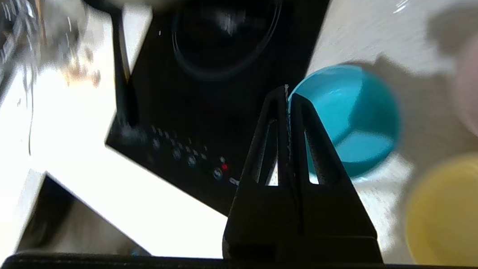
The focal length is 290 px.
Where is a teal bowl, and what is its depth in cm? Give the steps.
Location: (351, 118)
Edges: (326, 67), (386, 158)
Size in the image = sqrt((386 - 326)^2 + (158 - 67)^2) = 109 px
Actual size ≈ 10.5 cm
Depth = focal length * actual size / size in the image = 290 * 10.5 / 109 = 27.9 cm
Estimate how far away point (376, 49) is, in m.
0.323
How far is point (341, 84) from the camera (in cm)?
30.6
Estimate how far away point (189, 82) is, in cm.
43.4
